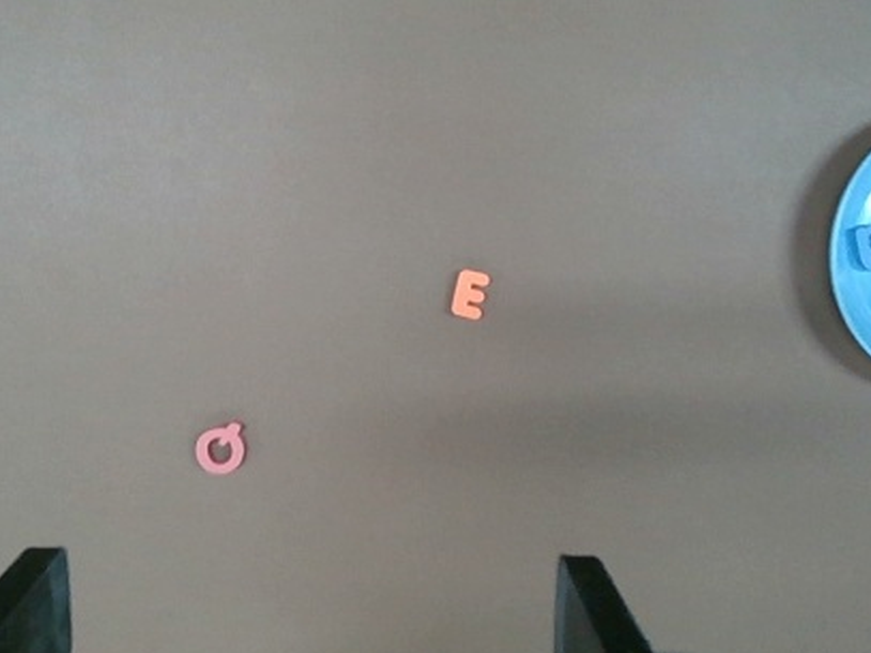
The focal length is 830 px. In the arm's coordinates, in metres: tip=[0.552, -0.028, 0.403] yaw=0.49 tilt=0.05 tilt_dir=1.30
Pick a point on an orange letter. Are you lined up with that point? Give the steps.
Orange letter: at (471, 281)
Where the gripper would land: (331, 342)
Offset right in the image ≈ 0.096 m
Offset up in the image ≈ 0.040 m
Image right, in the arm's axes = (cos(yaw), sin(yaw)) = (cos(0.49), sin(0.49)) = (0.882, 0.471)
Image up, in the arm's axes = (-sin(yaw), cos(yaw)) = (-0.471, 0.882)
Move = offset right * image right + offset up * image up = 0.096 * (0.882, 0.471) + 0.040 * (-0.471, 0.882) = (0.066, 0.080) m
New position = tip + move = (0.552, -0.028) + (0.066, 0.080) = (0.618, 0.052) m
Distance to move = sqrt(0.066^2 + 0.080^2) = 0.104 m
Lined up (within 0.02 m)? 0.104 >= 0.02, so no
